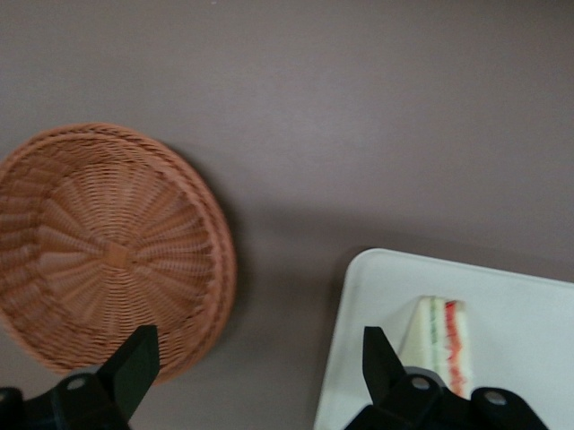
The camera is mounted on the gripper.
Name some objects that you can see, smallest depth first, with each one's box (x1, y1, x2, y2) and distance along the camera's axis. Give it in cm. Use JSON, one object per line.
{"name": "white tray", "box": [314, 249, 574, 430], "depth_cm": 39.4}
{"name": "round wicker basket", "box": [0, 124, 236, 382], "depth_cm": 40.6}

